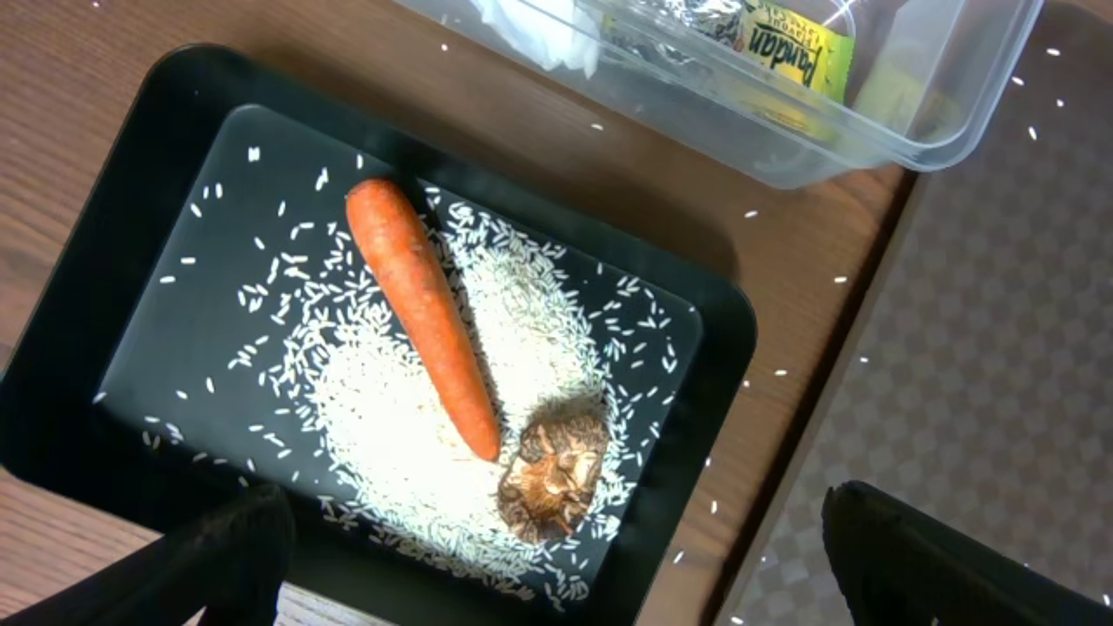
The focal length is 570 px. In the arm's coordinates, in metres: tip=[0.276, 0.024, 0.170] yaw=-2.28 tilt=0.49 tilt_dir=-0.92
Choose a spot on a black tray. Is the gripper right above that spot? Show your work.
Black tray: at (72, 449)
Spot straight below the gripper: (515, 391)
Offset right in the image ~ -0.193 m
Offset up in the image ~ -0.024 m
Image right, in the arm's axes = (cos(yaw), sin(yaw)) = (cos(-2.28), sin(-2.28)) = (-0.651, -0.759)
Image up, in the arm's axes = (-sin(yaw), cos(yaw)) = (0.759, -0.651)
Move = offset right * image right + offset up * image up = -0.193 * (-0.651, -0.759) + (-0.024) * (0.759, -0.651) = (0.107, 0.162) m
Goal = tip + move = (0.276, 0.024) + (0.107, 0.162) = (0.383, 0.186) m
Distance to move = sqrt(0.107**2 + 0.162**2) = 0.194 m
Lined up (within 0.02 m)? 0.194 >= 0.02, so no
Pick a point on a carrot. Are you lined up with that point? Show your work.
Carrot: at (388, 233)
Spot straight below the gripper: (515, 391)
Offset right in the image ~ -0.056 m
Offset up in the image ~ 0.069 m
Image right, in the arm's axes = (cos(yaw), sin(yaw)) = (cos(-2.28), sin(-2.28)) = (-0.651, -0.759)
Image up, in the arm's axes = (-sin(yaw), cos(yaw)) = (0.759, -0.651)
Move = offset right * image right + offset up * image up = -0.056 * (-0.651, -0.759) + 0.069 * (0.759, -0.651) = (0.089, -0.002) m
Goal = tip + move = (0.276, 0.024) + (0.089, -0.002) = (0.365, 0.022) m
Distance to move = sqrt(0.089**2 + (-0.002)**2) = 0.089 m
Lined up (within 0.02 m)? 0.089 >= 0.02, so no
